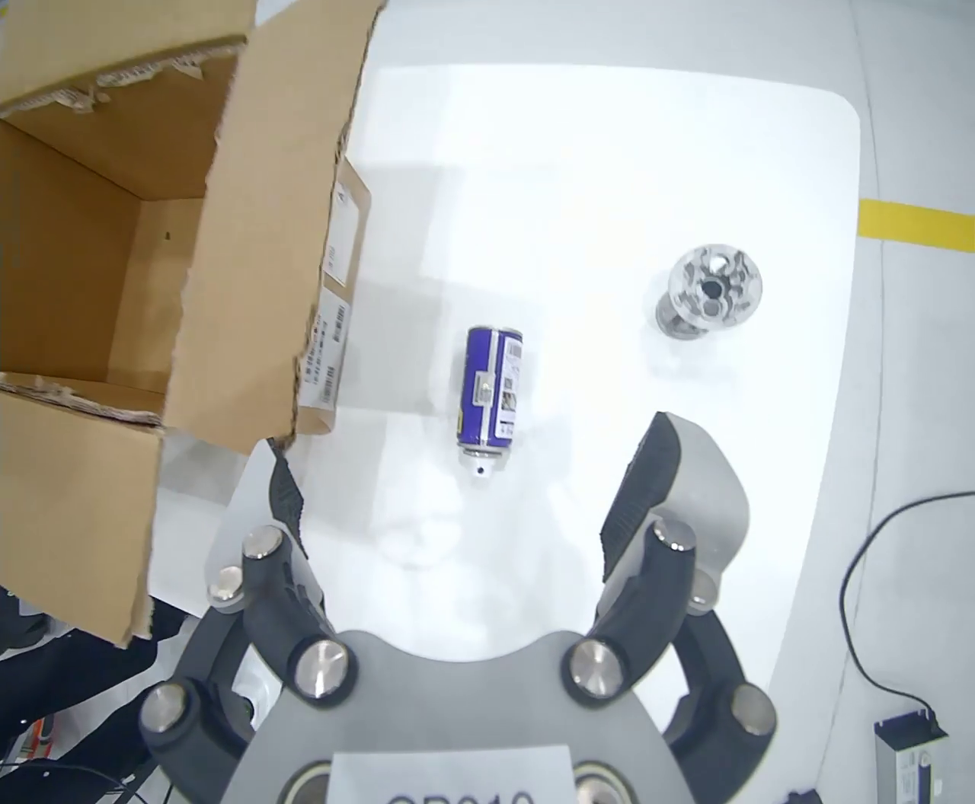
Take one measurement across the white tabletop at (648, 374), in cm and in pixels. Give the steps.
Real size ≈ 40.1 cm
Endpoints: (349, 341), (834, 396)
Size in pixels = √((834 − 349)² + (396 − 341)²) = 488 px
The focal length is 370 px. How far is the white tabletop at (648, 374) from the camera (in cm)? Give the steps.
Depth = focal length × real size ÷ size in pixels = 370 × 40.1 ÷ 488 = 30.4 cm
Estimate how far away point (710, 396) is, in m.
0.280
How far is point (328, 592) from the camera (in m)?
0.331
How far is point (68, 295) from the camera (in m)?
0.344
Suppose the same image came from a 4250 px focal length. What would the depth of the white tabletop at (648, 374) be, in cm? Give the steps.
Depth = focal length × real size ÷ size in pixels = 4250 × 40.1 ÷ 488 = 349.2 cm
